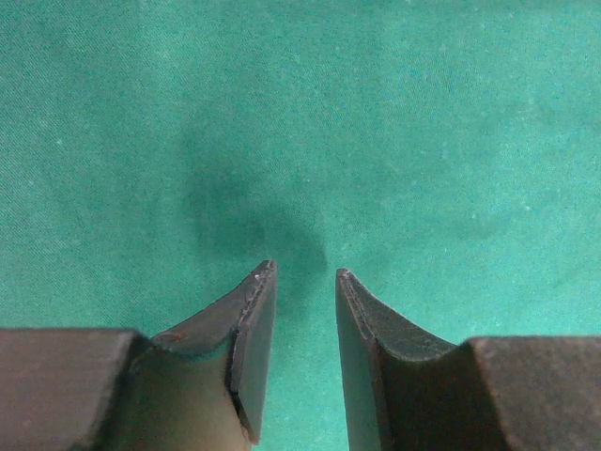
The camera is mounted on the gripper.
> Guess how far the spot at pixel (291,90) is from the lens. No need to be exact.
around 140 millimetres
> Is the spot at pixel (547,248) more than 130 millimetres from where the picture was taken? True or false?
true
> What's the z-distance of the spot at pixel (312,324) from the camera? No need to be exact.
around 170 millimetres
> Estimate the camera's range to the spot at pixel (450,245). No need to be exact.
around 178 millimetres
> How far is the spot at pixel (450,245) from the spot at pixel (94,210)? No need to be exact.
around 155 millimetres
> How far off is the spot at pixel (167,272) from whoever took this picture? No need to be exact.
around 146 millimetres
> In three-dimensional space, how far apart are the spot at pixel (291,90) and the spot at pixel (312,324)? No need to be exact.
around 102 millimetres
